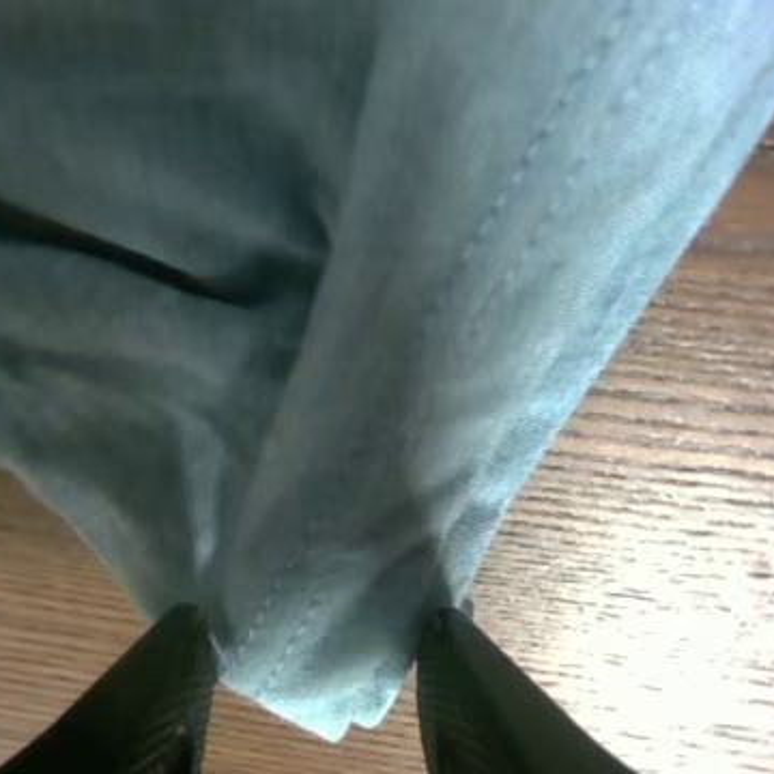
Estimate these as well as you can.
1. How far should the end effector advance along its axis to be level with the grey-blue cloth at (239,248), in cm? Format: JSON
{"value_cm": 1.6}
